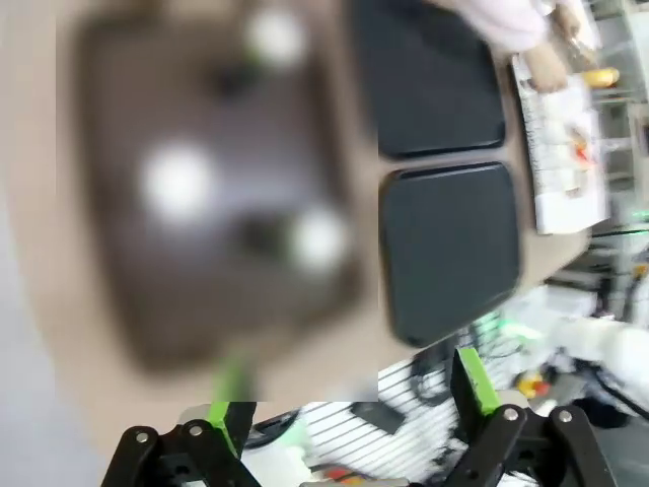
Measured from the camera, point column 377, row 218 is 47.7 centimetres away.
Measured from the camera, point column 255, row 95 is 38.0 centimetres away.
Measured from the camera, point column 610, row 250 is 201.8 centimetres away.
